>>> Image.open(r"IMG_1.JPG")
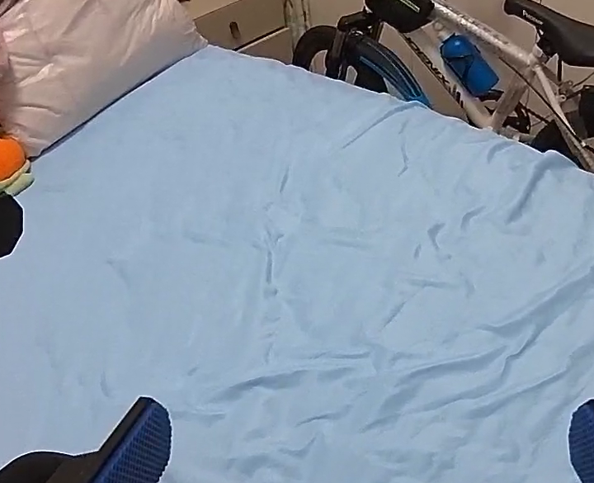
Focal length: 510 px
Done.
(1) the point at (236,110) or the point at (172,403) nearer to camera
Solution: point at (172,403)
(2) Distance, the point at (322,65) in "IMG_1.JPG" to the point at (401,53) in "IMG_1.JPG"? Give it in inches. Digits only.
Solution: 10.3
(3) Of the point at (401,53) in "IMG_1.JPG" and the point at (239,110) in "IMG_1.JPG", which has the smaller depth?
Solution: point at (239,110) in "IMG_1.JPG"
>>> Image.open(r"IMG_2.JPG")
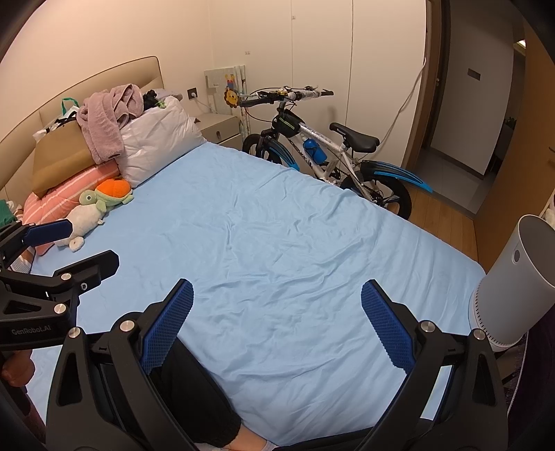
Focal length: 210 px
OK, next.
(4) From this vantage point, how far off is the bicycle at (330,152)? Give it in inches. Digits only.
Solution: 42.0
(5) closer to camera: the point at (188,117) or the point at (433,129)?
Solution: point at (188,117)
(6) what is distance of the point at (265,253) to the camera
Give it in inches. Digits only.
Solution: 22.0
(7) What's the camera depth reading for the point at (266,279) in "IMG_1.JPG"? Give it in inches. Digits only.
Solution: 23.1
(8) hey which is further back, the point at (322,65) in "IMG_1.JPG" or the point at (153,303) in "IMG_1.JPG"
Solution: point at (322,65) in "IMG_1.JPG"
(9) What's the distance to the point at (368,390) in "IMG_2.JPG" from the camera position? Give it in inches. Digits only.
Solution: 11.8
